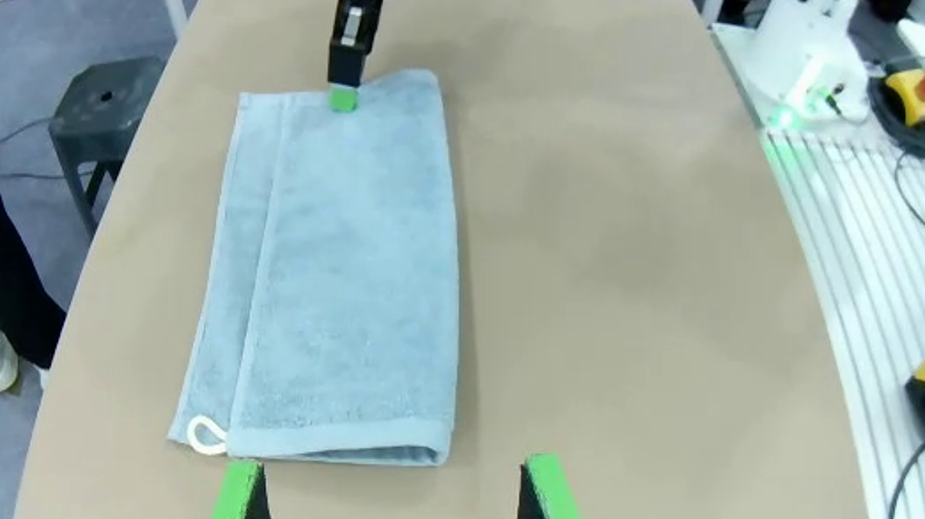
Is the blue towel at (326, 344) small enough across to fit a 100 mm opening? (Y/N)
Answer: N
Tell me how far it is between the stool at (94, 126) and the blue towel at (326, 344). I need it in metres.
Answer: 1.124 m
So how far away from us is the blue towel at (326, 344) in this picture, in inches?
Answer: 17.3 in
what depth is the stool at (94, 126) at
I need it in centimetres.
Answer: 127.3 cm
